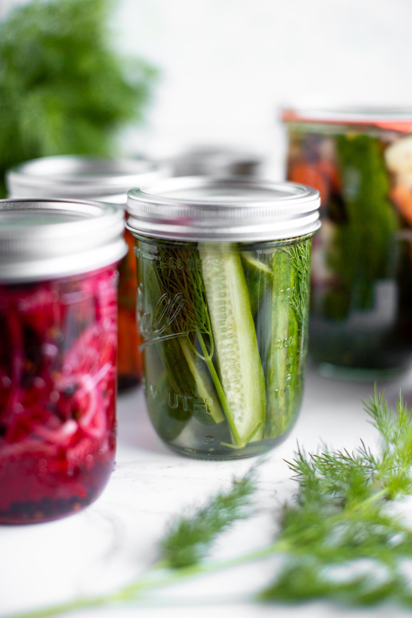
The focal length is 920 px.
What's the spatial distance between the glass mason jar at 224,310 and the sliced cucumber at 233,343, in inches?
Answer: That's roughly 0.7 in.
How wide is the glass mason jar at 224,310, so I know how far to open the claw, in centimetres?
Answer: 8.1 cm
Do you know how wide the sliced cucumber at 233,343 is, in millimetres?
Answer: It's about 20 mm across.
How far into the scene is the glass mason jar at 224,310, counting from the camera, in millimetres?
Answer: Approximately 431 mm.
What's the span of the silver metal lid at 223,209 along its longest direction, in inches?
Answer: That's around 3.5 in.
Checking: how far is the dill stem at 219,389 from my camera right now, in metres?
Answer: Depth: 0.436 m.
